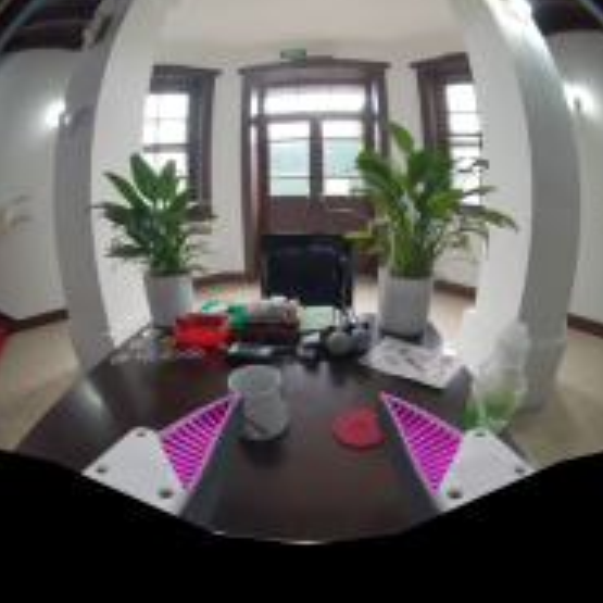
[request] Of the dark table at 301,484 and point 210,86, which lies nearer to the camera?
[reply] The dark table at 301,484
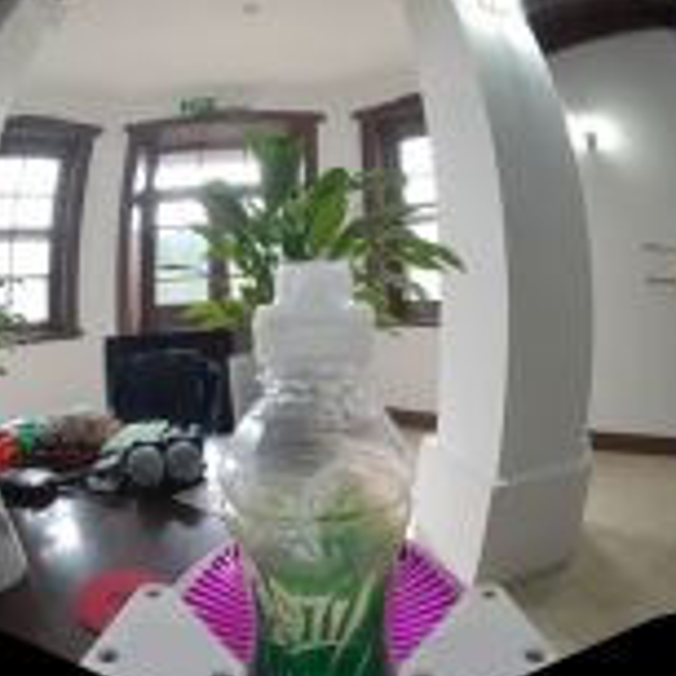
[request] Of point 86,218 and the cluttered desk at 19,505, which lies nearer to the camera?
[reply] The cluttered desk at 19,505
